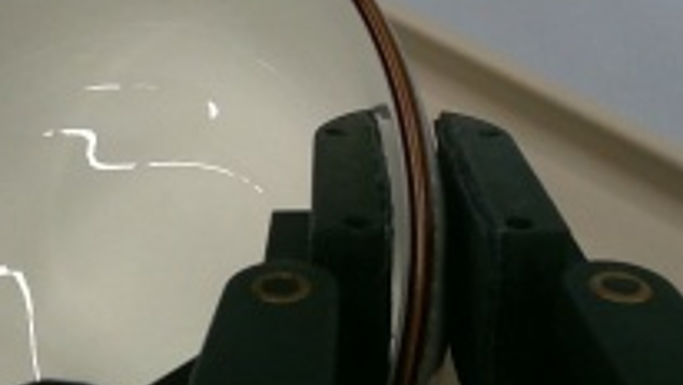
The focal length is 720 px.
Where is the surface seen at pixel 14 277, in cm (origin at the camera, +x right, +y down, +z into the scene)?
(-5.8, 1.5, 13.0)

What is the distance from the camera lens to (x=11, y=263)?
0.130 metres

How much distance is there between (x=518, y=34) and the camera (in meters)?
0.142

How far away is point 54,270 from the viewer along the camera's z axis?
5.16 inches

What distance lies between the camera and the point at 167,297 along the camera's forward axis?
125 millimetres

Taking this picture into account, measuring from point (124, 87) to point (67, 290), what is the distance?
3.9 cm

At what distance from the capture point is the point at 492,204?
0.078 meters

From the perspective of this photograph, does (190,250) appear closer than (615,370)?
No

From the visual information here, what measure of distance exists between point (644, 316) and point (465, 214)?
2.2cm

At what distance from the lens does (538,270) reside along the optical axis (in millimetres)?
73

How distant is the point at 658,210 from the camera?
4.84 inches

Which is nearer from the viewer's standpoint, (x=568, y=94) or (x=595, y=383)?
(x=595, y=383)

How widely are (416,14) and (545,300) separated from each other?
0.081 meters

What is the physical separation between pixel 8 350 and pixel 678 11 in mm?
137

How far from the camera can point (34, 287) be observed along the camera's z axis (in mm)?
131

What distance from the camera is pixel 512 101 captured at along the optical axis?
13.1cm

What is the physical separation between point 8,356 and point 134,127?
0.148ft

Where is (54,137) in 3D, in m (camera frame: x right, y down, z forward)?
(-0.049, -0.010, 0.124)

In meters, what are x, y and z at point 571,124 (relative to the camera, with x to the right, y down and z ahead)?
(0.041, -0.012, 0.126)

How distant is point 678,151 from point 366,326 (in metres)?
0.075
